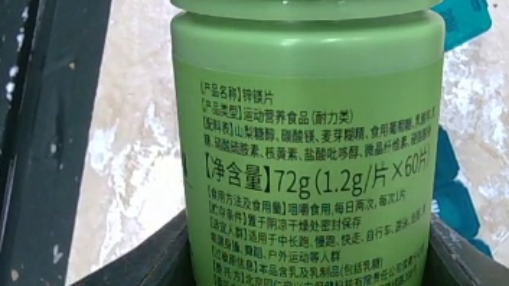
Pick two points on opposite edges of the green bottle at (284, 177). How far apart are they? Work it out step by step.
True size: about 4.5 cm
Edge pixels: (185, 177), (433, 177)
Apparent size = 433 - 185 = 248 px
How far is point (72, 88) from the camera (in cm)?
30.8
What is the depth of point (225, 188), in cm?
9.5
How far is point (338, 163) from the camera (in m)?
0.090
